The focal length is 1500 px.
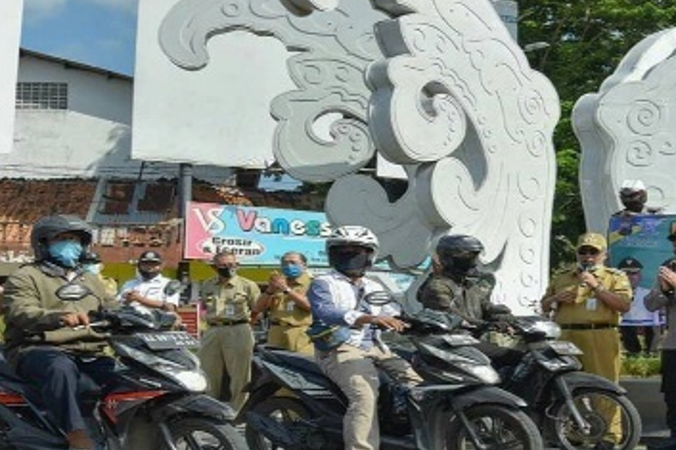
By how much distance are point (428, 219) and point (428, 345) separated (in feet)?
18.1

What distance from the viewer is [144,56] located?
34107 millimetres

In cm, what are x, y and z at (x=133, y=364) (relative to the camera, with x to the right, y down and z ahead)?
(-104, 71, 762)

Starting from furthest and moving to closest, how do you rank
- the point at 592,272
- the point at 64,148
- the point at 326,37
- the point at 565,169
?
the point at 64,148, the point at 565,169, the point at 326,37, the point at 592,272

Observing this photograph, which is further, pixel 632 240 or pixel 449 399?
pixel 632 240

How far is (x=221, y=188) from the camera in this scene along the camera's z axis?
4000 centimetres

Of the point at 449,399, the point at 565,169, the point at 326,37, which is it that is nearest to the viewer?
the point at 449,399

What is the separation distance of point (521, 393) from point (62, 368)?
12.3ft

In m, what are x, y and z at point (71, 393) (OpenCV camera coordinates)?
(-1.36, 0.86, 7.66)

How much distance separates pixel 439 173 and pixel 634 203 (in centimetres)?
211

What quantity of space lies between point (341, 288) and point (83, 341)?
5.94 ft

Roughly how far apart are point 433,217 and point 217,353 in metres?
2.59

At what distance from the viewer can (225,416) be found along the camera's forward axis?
7479 millimetres

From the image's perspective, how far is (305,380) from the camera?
9.46 metres

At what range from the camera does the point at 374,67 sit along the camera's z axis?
1416 centimetres

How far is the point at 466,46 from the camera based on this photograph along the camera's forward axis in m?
14.8

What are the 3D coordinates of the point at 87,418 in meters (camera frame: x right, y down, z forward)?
(-1.30, 1.00, 7.76)

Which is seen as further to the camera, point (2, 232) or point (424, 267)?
point (2, 232)

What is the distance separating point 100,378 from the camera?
310 inches

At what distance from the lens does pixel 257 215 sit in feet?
109

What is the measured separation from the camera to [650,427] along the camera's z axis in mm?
12837

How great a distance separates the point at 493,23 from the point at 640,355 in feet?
11.9

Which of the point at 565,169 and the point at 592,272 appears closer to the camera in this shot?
the point at 592,272
